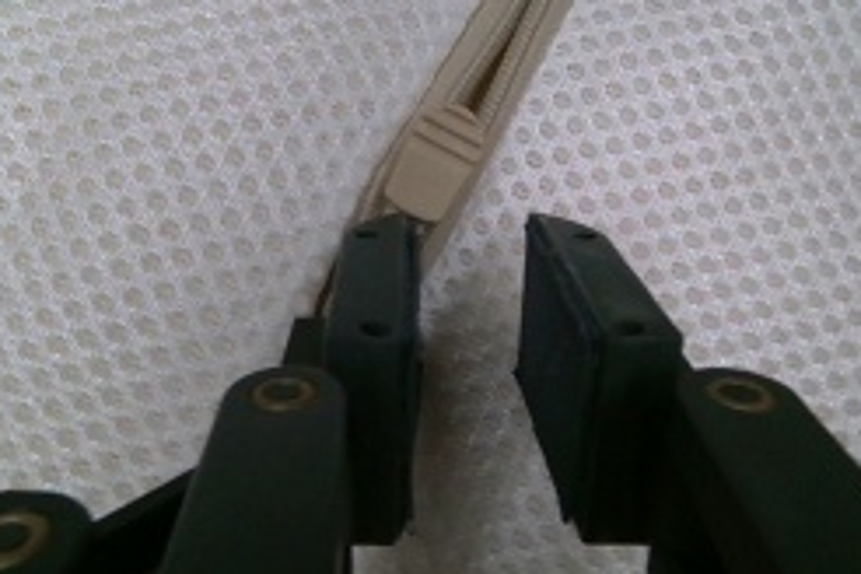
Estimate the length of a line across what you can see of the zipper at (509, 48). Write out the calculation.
Real span ~ 1.3 cm
Endpoints: (468, 25), (538, 64)
Apparent span = sqrt((538 - 468)**2 + (64 - 25)**2) = 80 px
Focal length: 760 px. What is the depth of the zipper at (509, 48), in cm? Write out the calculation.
Distance from the camera = focal length * real span / apparent span = 760 * 1.3 / 80 = 12.3 cm
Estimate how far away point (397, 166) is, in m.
0.11
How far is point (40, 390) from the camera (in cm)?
10.4
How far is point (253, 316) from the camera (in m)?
0.11
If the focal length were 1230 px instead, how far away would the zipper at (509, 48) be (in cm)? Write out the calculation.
Distance from the camera = focal length * real span / apparent span = 1230 * 1.3 / 80 = 20.0 cm
